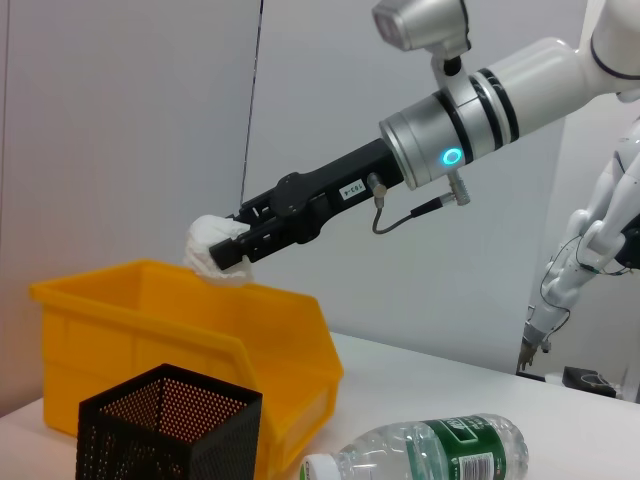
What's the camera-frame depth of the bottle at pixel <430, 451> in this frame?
Somewhere near 432 millimetres.
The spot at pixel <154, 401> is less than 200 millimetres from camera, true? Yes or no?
No
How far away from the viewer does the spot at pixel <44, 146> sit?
Close to 507 millimetres.
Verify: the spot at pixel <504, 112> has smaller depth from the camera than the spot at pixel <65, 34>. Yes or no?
Yes
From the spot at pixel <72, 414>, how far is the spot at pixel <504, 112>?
Straight line: 391 millimetres.
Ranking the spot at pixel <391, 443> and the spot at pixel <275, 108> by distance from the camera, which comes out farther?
The spot at pixel <275, 108>.
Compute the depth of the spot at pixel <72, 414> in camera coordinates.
About 477 millimetres.
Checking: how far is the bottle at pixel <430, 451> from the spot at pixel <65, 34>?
~436 millimetres
